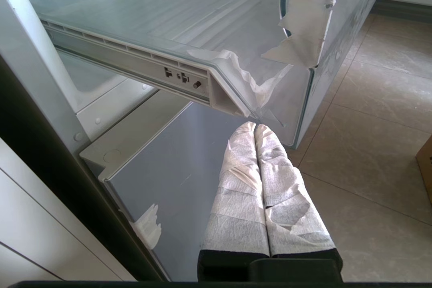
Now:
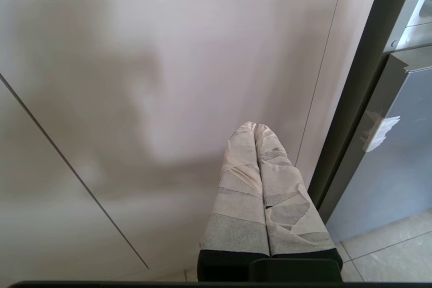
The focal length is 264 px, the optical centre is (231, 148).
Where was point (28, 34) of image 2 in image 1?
out of view
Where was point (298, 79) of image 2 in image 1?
hidden
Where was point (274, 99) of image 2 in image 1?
hidden
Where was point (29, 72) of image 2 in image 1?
out of view
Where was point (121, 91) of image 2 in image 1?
out of view
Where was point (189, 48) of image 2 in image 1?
hidden
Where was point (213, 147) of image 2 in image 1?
hidden
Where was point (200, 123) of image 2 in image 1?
hidden
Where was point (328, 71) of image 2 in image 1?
hidden
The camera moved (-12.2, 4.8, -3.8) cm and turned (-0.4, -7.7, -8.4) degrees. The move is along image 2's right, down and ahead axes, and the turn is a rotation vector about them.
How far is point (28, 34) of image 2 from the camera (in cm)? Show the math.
Same point in image 1: out of view, so can't triangulate
Depth by eye ≈ 28.5 cm
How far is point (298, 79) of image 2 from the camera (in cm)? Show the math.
Same point in image 1: hidden, so can't triangulate
Depth by eye ≈ 45.9 cm
